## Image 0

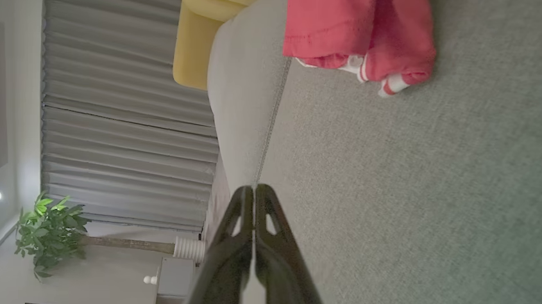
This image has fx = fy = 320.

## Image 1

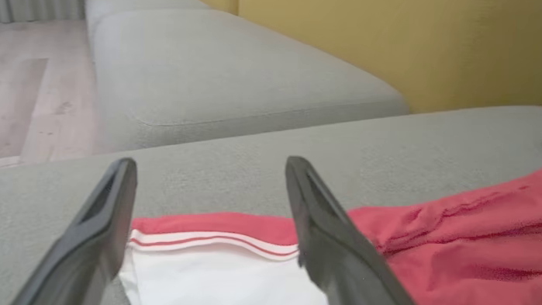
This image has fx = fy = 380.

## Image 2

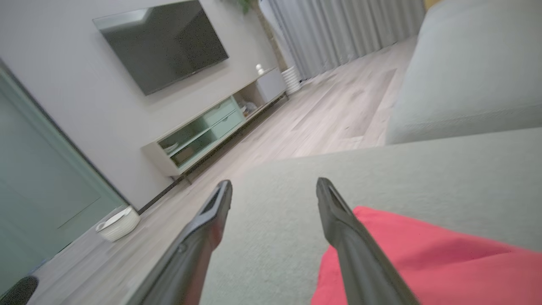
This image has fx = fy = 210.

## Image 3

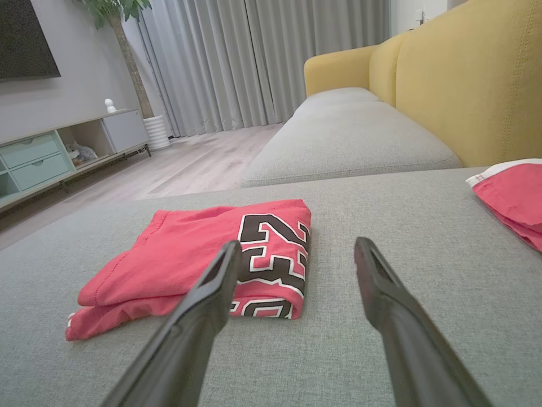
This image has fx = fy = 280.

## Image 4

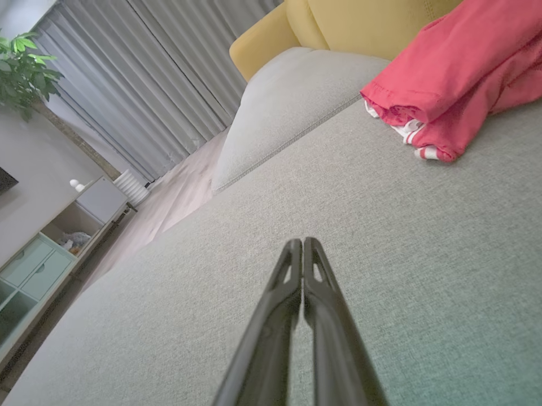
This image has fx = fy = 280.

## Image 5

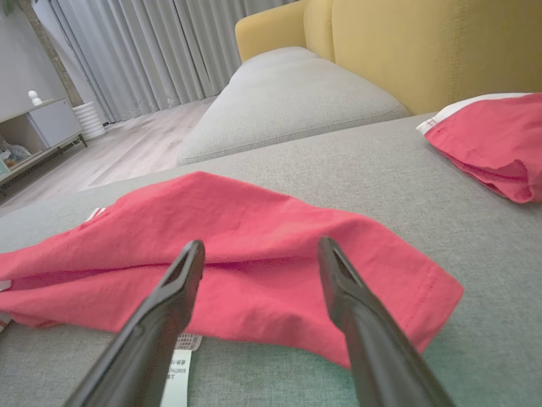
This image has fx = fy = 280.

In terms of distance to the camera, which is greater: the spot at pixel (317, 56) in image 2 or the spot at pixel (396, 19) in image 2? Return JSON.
{"result": "spot at pixel (317, 56) in image 2"}
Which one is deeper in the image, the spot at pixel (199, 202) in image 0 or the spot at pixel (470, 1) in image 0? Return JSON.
{"result": "spot at pixel (199, 202) in image 0"}
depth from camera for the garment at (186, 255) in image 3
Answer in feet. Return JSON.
{"result_ft": 0.8}
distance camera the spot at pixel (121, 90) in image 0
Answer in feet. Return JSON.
{"result_ft": 11.5}
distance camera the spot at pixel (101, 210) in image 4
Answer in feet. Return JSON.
{"result_ft": 8.9}
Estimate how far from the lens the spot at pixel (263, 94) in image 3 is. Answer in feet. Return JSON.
{"result_ft": 12.2}
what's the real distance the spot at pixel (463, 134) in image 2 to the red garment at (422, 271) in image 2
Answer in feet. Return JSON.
{"result_ft": 1.2}
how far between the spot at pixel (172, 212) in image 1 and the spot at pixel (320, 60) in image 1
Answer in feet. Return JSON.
{"result_ft": 2.2}
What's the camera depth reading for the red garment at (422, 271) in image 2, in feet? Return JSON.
{"result_ft": 0.4}
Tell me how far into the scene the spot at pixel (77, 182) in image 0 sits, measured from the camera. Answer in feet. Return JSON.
{"result_ft": 12.2}
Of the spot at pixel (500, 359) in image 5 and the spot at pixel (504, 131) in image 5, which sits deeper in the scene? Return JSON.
{"result": "spot at pixel (504, 131) in image 5"}
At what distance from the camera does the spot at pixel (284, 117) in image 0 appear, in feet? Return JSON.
{"result_ft": 1.2}
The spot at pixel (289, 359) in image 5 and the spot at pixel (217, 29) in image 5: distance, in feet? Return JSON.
{"result_ft": 12.5}
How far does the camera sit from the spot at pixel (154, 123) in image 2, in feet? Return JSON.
{"result_ft": 6.6}
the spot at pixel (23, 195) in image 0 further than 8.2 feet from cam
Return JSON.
{"result": true}
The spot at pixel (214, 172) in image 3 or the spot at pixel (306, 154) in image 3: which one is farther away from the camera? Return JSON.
{"result": "spot at pixel (214, 172) in image 3"}
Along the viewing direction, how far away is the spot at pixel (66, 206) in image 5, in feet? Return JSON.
{"result_ft": 1.4}
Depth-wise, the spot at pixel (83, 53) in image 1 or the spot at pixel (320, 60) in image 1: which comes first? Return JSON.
{"result": "spot at pixel (320, 60) in image 1"}
